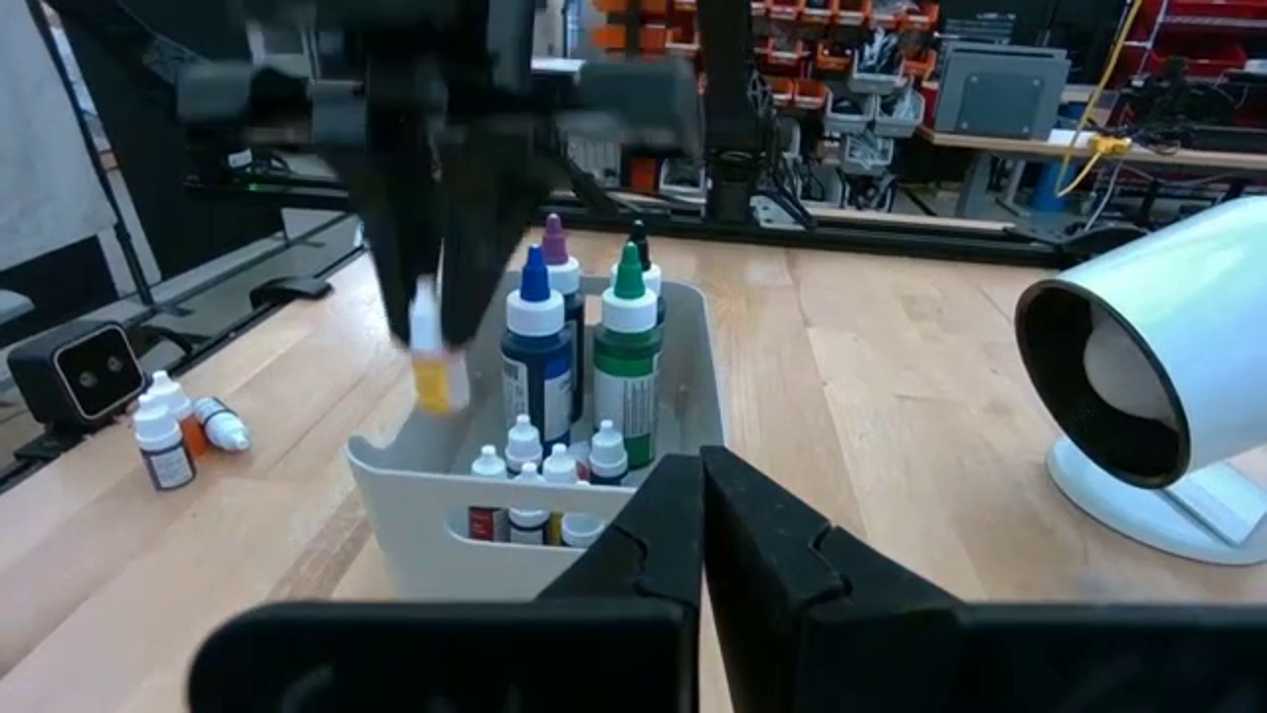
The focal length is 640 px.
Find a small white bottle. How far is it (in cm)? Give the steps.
Pixel: (161, 438)
Opposite edges: (142, 395), (177, 485)
Size in pixels = sqrt((177 - 142)^2 + (485 - 395)^2) = 97 px
Real size: about 4.7 cm
Distance from the camera = focal length * real size / size in pixels = 640 * 4.7 / 97 = 31.0 cm
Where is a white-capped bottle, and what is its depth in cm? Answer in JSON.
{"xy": [486, 517], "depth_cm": 22.8}
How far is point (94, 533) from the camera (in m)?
0.289
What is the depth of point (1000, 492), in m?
0.349
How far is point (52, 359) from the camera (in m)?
0.331
